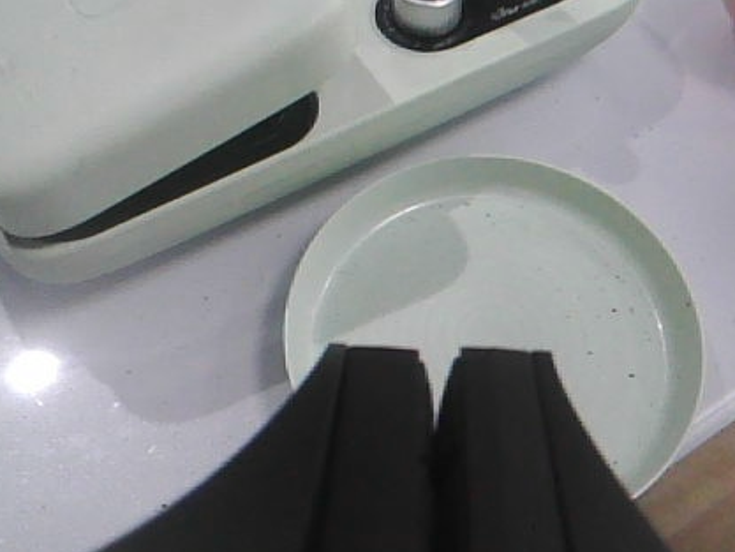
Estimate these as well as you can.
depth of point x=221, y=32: 0.335 meters.
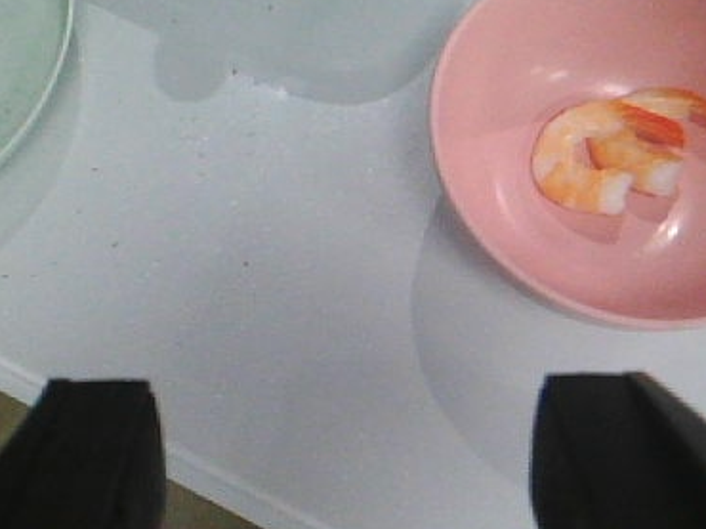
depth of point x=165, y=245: 0.343 meters.
